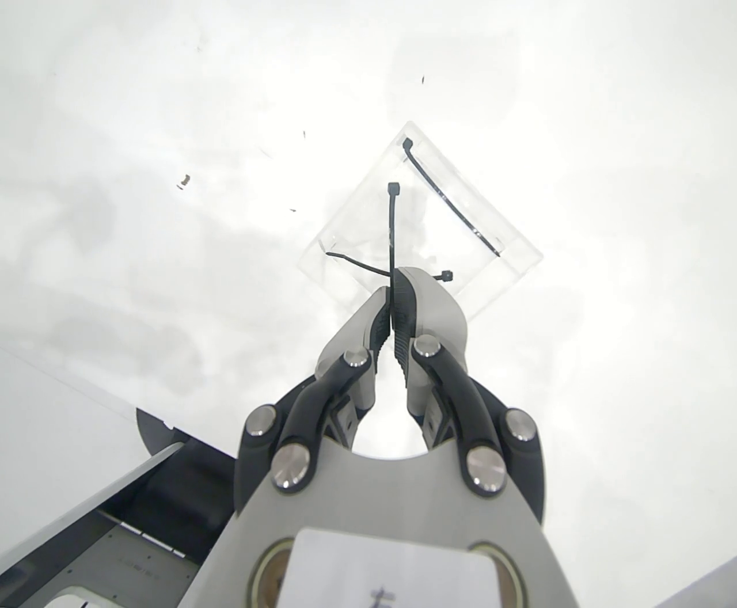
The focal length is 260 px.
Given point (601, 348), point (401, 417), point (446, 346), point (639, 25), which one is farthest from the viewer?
point (401, 417)

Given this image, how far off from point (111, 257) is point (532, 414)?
34.4 centimetres

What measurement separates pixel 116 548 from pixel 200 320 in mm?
623

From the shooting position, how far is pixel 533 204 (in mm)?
158

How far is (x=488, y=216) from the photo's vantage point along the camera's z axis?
163mm

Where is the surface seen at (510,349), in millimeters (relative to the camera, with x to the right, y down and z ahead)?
(87, 47, 185)

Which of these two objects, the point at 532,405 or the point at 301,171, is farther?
the point at 532,405

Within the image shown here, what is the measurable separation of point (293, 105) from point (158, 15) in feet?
0.30

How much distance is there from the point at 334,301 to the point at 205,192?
11.5 centimetres

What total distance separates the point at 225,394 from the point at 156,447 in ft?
2.23

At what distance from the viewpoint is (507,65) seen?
0.462ft

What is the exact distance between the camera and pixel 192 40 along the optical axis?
15.3 cm

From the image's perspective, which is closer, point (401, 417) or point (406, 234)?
point (406, 234)

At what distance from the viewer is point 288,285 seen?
0.19 metres

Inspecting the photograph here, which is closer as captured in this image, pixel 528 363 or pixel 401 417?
pixel 528 363

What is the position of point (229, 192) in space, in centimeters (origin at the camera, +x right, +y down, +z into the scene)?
(-11.0, -6.3, 17.5)

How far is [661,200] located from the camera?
150mm

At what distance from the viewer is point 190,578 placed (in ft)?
1.57

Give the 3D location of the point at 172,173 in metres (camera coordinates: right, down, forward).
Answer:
(-0.148, -0.076, 0.174)

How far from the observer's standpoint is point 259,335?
0.665 ft

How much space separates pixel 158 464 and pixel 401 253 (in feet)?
2.25

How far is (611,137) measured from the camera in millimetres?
145

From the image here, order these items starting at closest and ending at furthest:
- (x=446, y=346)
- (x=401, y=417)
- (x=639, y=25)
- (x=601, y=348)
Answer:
1. (x=446, y=346)
2. (x=639, y=25)
3. (x=601, y=348)
4. (x=401, y=417)
